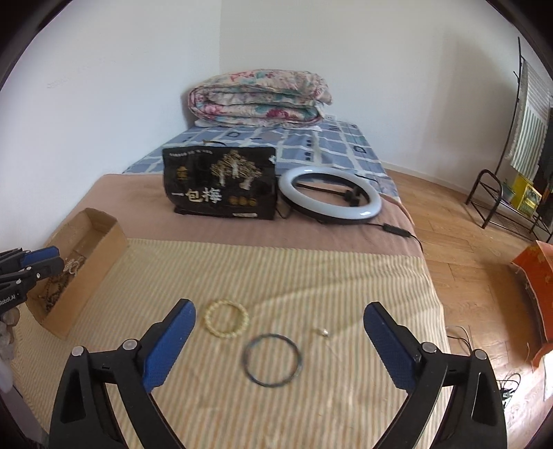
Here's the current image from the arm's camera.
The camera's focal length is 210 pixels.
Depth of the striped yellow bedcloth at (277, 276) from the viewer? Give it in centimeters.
About 32.4 cm.
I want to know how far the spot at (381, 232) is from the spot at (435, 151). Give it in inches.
About 59.6 in.
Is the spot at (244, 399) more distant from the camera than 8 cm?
Yes.
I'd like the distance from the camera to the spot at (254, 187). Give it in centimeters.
About 37.9 cm.
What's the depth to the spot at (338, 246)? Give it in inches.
About 15.0 in.
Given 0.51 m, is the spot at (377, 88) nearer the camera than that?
No.
